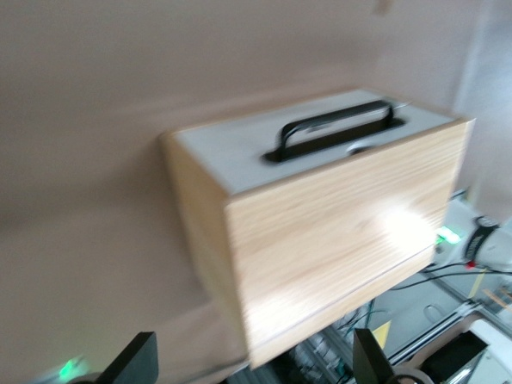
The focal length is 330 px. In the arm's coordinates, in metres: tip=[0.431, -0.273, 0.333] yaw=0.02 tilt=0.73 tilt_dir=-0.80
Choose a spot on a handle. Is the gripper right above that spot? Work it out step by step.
Handle: pixel (336, 129)
Going straight down, the gripper lands at: (122, 130)
Gap right in the image ≈ 0.217 m
Gap up in the image ≈ -0.002 m
Image right, in the arm's axes = (cos(yaw), sin(yaw)) = (cos(0.02), sin(0.02)) = (1.000, 0.020)
Image up, in the arm's axes = (-sin(yaw), cos(yaw)) = (-0.020, 1.000)
Move = gap right * image right + gap up * image up = 0.217 * (1.000, 0.020) + (-0.002) * (-0.020, 1.000) = (0.217, 0.002) m
Goal = tip + move = (0.431, -0.273) + (0.217, 0.002) = (0.648, -0.271) m
Length of the move = sqrt(0.217^2 + 0.002^2) = 0.217 m
Lined up (within 0.02 m)? 0.217 >= 0.02, so no
